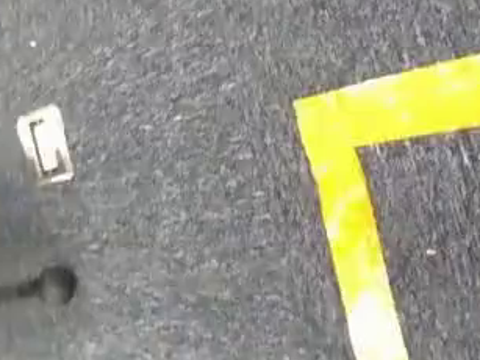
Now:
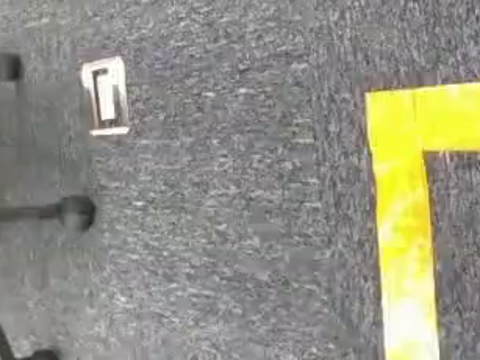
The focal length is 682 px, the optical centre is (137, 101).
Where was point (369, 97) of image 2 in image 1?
[297, 105]
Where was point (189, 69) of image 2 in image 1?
[123, 106]
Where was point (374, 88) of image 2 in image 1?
[300, 95]
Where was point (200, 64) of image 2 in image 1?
[133, 100]
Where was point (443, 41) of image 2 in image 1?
[355, 42]
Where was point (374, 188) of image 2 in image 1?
[316, 190]
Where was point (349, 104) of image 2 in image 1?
[280, 114]
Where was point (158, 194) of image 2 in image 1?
[112, 234]
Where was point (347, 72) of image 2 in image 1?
[273, 85]
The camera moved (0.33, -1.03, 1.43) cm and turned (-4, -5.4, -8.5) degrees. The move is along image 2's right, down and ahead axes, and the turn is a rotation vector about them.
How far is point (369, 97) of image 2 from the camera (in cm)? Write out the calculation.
Same point in image 1: (297, 105)
Lens distortion: small
With the camera's turn undone = (297, 105) rotated by (4, 5.4, 8.5) degrees = (368, 86)
Parallax in y = 86 − 97 = -11 px
Pixels from centre = 86 − 101 = -15 px
Depth = (focal length × move down − pixels from centre × move ahead) / parallax = (682 × (-1.03) − (-15) × 1.43) / (-11) = (-702.46 − (-21.45)) / (-11) = -681.01 / (-11) = 61.9 cm
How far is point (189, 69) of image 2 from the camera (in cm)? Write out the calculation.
Same point in image 1: (123, 106)
Lens distortion: small
With the camera's turn undone = (123, 106) rotated by (4, 5.4, 8.5) degrees = (190, 61)
Parallax in y = 61 − 69 = -8 px, too small to triangulate
Depth by eye ≈ 81.4 cm
